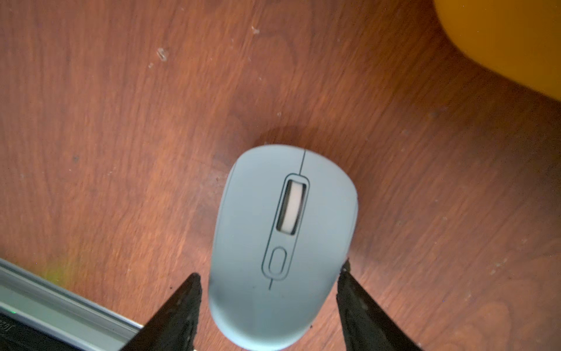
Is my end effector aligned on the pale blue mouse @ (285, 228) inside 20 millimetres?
no

